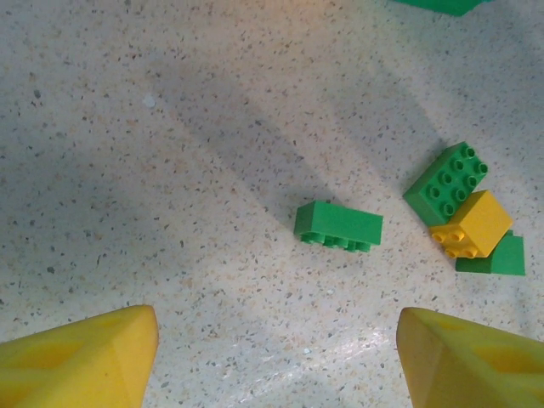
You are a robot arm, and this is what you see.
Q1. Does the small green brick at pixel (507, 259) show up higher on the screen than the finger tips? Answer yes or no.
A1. yes

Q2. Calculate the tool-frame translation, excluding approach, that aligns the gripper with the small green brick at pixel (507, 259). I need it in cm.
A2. right by 16.4cm, down by 6.9cm

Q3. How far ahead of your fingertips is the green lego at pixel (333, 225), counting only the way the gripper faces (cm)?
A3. 10.7cm

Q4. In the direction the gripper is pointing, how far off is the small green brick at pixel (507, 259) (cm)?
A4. 12.6cm

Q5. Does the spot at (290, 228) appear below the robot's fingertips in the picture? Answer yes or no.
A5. no

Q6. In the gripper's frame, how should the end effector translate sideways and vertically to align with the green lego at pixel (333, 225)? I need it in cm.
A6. right by 3.4cm, down by 3.1cm

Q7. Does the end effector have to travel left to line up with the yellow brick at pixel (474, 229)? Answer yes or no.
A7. no

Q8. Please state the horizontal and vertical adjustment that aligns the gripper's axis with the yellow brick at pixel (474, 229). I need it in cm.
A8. right by 13.8cm, down by 4.7cm

